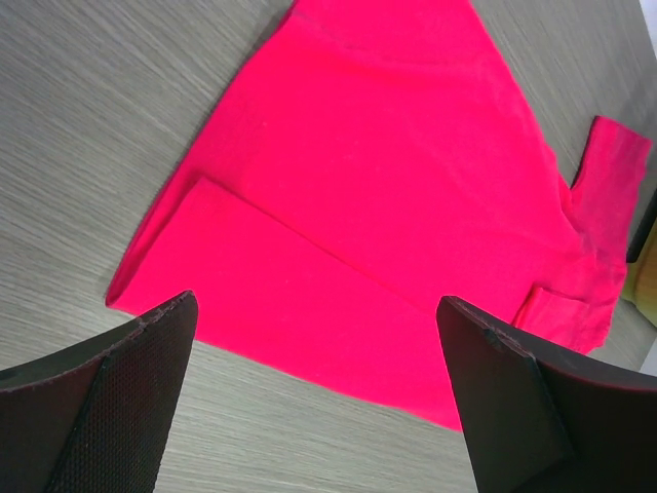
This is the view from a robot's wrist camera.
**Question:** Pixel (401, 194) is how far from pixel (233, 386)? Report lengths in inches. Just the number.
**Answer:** 8.4

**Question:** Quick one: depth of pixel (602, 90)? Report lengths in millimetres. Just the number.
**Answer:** 493

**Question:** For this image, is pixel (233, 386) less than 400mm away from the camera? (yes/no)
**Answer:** yes

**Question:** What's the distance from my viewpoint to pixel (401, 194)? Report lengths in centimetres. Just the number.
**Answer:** 35.8

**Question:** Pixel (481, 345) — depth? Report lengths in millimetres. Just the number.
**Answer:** 108

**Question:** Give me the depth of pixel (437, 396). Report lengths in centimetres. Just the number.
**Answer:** 45.0

